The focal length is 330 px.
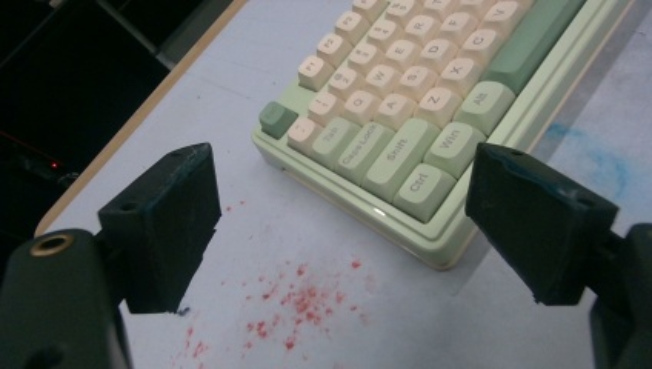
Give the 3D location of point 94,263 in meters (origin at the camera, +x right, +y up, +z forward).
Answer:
(-0.043, -0.015, 0.062)

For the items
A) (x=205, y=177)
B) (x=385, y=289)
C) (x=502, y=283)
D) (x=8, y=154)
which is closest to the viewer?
(x=205, y=177)

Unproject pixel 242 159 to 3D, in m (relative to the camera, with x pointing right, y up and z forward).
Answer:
(-0.065, 0.020, 0.257)

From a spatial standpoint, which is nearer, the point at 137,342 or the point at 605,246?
the point at 605,246

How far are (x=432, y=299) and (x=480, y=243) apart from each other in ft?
0.103

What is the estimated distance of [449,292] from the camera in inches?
5.49

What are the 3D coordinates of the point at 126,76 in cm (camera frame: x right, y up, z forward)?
(-88.3, 48.2, 146.6)

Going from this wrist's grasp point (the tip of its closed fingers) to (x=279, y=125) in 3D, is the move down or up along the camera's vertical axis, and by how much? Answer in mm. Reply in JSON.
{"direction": "up", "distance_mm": 30}

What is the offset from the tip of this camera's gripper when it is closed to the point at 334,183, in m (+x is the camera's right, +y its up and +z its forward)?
(-0.001, -0.004, 0.060)

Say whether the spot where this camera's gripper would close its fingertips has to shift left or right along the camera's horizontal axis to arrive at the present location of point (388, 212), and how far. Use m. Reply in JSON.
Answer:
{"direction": "right", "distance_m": 0.022}

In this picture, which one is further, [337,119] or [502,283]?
[337,119]

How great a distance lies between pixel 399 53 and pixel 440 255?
4.36 inches

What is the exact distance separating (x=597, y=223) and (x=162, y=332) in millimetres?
225

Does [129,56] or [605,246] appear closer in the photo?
[605,246]

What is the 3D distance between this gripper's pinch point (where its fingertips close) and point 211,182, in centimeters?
4.0

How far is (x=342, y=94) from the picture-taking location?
186mm

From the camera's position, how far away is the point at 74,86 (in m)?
1.396

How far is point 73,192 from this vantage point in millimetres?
389

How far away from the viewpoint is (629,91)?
0.143 metres

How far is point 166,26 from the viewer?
57.60 inches

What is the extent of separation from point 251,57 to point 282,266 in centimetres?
23.2

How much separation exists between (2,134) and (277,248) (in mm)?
1754

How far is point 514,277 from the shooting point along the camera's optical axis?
13.1cm

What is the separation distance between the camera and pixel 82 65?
4.499 feet

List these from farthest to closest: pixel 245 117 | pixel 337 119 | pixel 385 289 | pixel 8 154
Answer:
pixel 8 154 → pixel 245 117 → pixel 337 119 → pixel 385 289

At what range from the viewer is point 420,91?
6.47 inches

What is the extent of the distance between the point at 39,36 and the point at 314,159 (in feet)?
5.267
